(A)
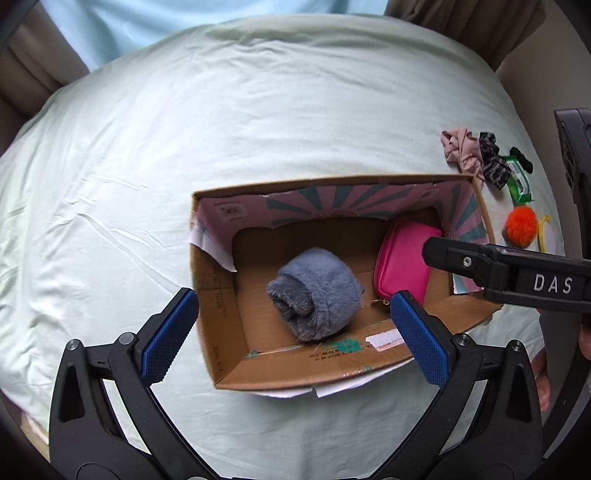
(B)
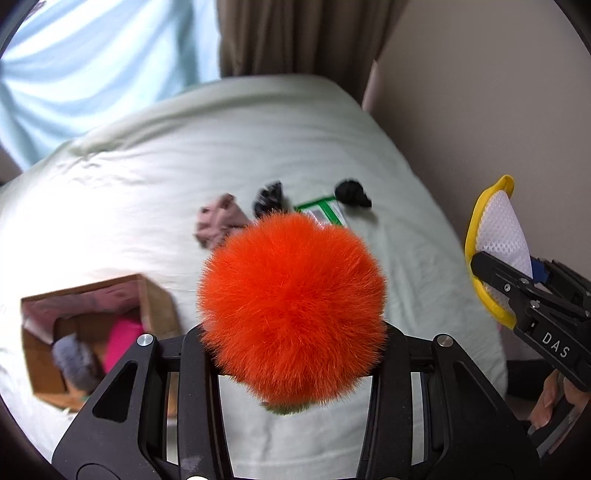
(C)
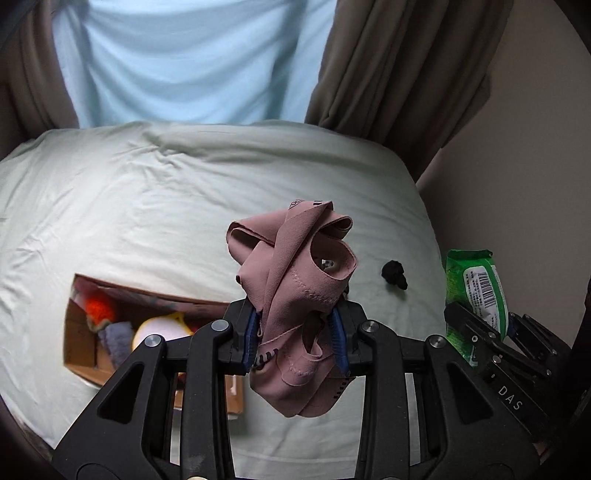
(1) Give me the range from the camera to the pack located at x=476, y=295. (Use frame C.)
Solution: 124 mm
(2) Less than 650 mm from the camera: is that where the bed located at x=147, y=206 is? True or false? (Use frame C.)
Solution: true
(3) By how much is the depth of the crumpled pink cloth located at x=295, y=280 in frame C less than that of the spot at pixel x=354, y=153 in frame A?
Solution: 214 mm
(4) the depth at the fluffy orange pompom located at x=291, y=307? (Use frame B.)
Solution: 57 mm
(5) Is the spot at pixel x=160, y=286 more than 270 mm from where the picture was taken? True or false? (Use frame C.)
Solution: true
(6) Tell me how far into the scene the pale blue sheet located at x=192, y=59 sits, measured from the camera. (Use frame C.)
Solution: 606 mm
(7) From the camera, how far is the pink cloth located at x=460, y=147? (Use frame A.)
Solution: 297 mm
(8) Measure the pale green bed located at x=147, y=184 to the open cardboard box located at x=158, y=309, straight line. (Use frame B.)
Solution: 275 mm
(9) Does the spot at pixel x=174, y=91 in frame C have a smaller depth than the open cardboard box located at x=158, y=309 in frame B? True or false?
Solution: false
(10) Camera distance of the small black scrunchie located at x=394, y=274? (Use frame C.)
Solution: 447 mm
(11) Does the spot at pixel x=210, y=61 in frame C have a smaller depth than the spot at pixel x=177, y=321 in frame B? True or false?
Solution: false
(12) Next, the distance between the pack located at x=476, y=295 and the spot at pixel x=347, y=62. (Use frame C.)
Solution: 633 mm
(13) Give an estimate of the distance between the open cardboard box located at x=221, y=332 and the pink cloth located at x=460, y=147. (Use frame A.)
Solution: 434 mm
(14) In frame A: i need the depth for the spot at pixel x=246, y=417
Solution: 208 mm
